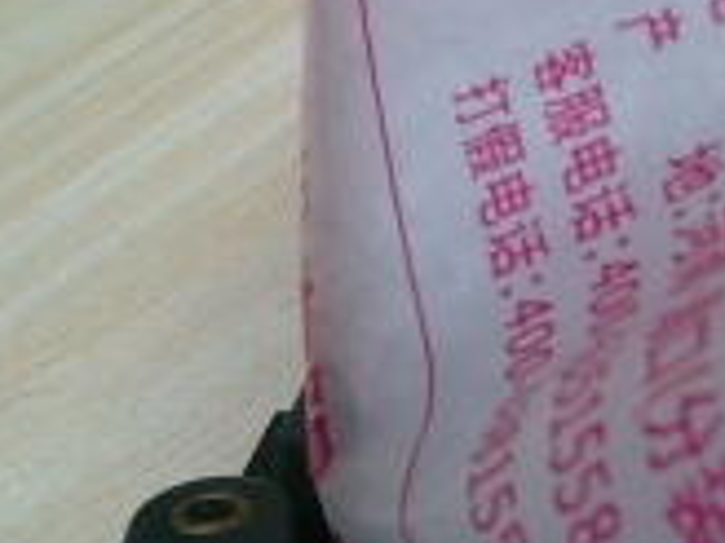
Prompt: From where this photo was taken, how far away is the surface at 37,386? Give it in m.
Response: 0.123 metres

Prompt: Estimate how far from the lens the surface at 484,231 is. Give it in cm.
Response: 8.9 centimetres

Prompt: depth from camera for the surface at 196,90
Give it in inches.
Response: 5.9 inches

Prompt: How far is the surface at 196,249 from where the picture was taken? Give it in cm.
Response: 13.3 centimetres

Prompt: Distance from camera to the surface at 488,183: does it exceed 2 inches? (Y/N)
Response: Y

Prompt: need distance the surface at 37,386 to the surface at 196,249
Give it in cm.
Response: 2.6 centimetres

